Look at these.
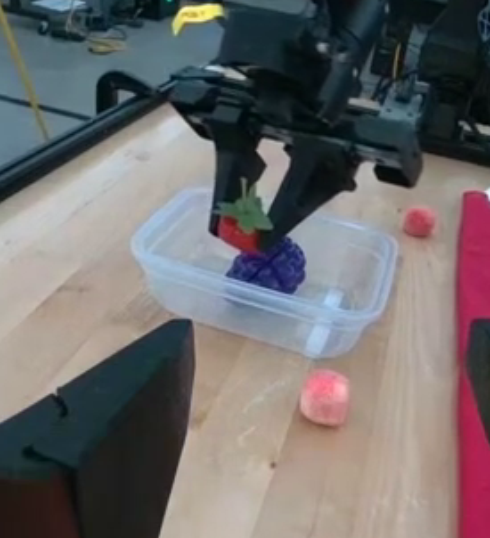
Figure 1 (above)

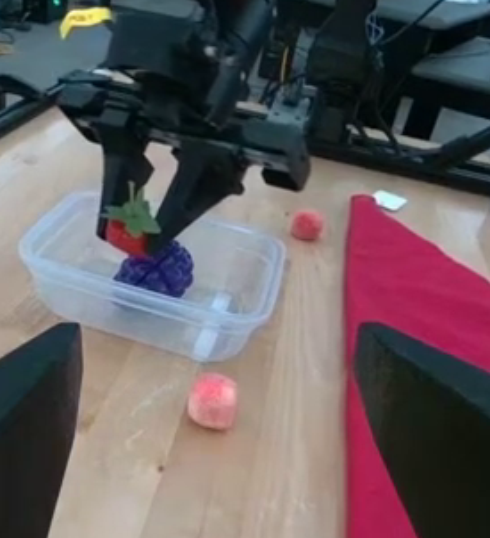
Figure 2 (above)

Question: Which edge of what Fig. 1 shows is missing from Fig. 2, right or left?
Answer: Left

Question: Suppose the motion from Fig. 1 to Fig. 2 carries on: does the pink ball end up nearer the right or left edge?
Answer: Left

